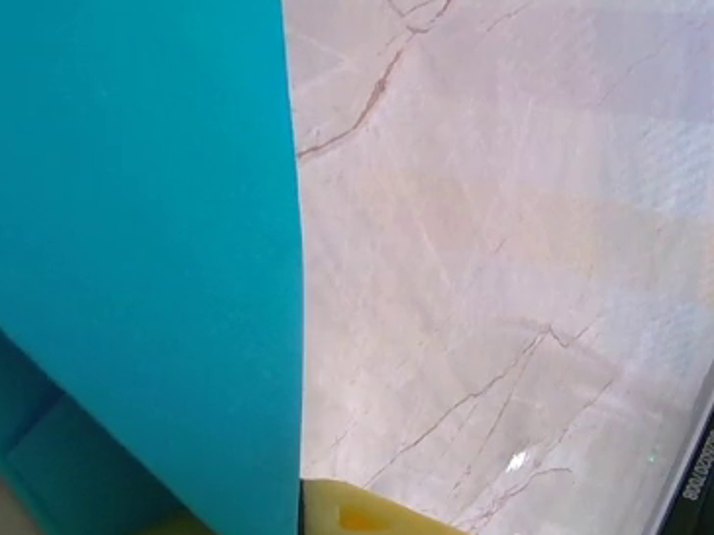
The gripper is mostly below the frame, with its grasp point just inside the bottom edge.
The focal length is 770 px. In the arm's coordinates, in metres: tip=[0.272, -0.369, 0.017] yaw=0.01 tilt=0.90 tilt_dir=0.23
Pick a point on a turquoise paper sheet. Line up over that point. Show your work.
Turquoise paper sheet: pixel (4, 95)
Where the gripper would land: (264, 510)
Gap right in the picture ≈ -0.031 m
Gap up in the picture ≈ 0.054 m
Picture right, in the arm's axes = (cos(yaw), sin(yaw)) = (cos(0.01), sin(0.01)) = (1.000, 0.010)
Picture up, in the arm's axes = (-sin(yaw), cos(yaw)) = (-0.010, 1.000)
Move = gap right · picture right + gap up · picture up = -0.031 · (1.000, 0.010) + 0.054 · (-0.010, 1.000) = (-0.032, 0.054) m
Goal = tip + move = (0.272, -0.369) + (-0.032, 0.054) = (0.240, -0.315) m
Distance to move = √((-0.032)² + 0.054²) = 0.063 m
Lined up already (within 0.02 m)? 0.063 ≥ 0.02, so no
